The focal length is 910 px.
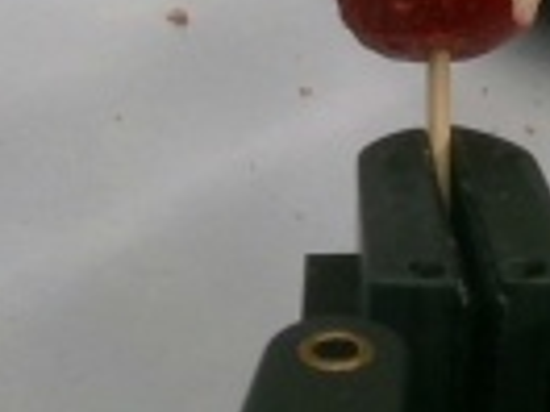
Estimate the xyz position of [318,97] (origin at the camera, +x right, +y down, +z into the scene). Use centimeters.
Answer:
(0.9, -2.2, 18.3)

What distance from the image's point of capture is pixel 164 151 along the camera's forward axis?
0.173 m

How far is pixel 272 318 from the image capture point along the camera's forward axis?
0.155m

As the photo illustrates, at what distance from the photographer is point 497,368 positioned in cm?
7.7

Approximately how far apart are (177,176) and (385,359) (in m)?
0.104

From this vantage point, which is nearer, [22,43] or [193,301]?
[193,301]

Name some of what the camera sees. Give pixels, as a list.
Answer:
- skewer (435,97)

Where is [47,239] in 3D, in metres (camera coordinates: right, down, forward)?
(-0.039, 0.005, 0.161)

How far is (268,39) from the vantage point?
0.191m

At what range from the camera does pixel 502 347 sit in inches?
3.00

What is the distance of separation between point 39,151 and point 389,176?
3.62 inches

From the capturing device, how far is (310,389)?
6.9 centimetres

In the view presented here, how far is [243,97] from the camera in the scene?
18.1 centimetres

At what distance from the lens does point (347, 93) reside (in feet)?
0.606

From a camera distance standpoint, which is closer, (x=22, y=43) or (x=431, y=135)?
(x=431, y=135)

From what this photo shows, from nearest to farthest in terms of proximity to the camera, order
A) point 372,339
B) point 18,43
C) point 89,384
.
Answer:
point 372,339, point 89,384, point 18,43

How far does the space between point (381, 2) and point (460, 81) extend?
0.339 ft

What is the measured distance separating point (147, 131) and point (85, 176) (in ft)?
0.050
